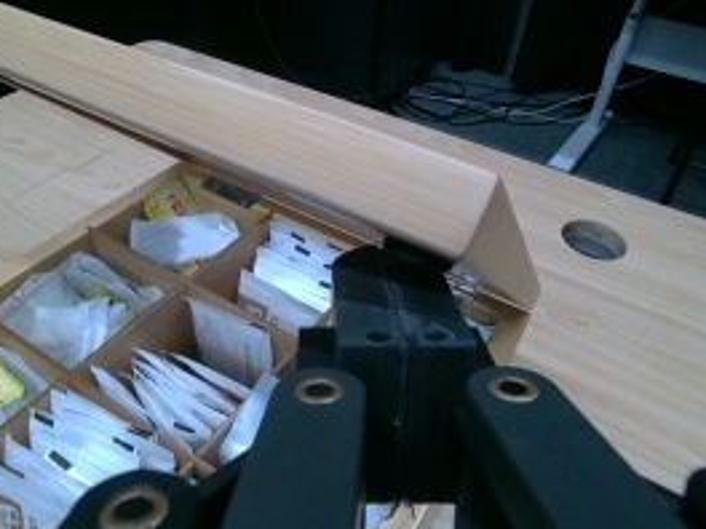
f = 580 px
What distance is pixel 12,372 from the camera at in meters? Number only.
0.253
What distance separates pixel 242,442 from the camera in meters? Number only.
0.225
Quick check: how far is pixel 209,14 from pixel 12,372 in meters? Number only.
1.556
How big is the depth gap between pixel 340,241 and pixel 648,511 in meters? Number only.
0.270
